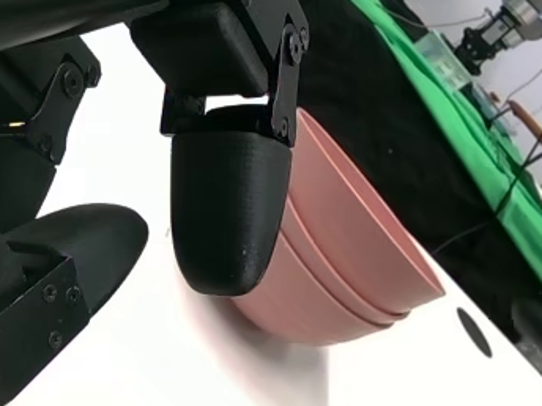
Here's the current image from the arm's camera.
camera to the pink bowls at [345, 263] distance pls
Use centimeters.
around 28.1 centimetres
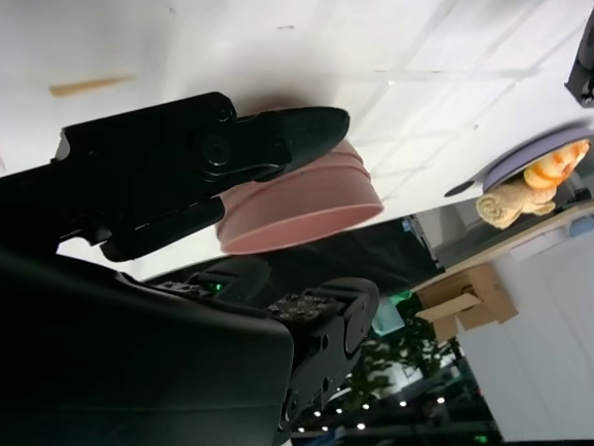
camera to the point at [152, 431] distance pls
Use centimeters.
around 6.3 centimetres
